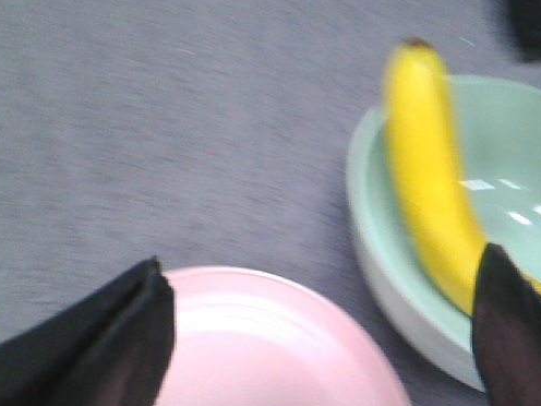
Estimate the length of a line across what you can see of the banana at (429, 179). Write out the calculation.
Actual span ~ 3.9 cm
Endpoints: (393, 188), (461, 172)
Apparent span = sqrt((461 - 393)**2 + (188 - 172)**2) = 70 px
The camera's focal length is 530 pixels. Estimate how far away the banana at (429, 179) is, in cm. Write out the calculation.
Depth = focal length * actual span / apparent span = 530 * 3.9 / 70 = 29.5 cm
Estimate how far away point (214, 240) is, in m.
0.34
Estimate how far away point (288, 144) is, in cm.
41.1
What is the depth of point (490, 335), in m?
0.11
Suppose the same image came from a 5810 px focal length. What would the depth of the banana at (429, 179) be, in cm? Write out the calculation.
Depth = focal length * actual span / apparent span = 5810 * 3.9 / 70 = 323.7 cm
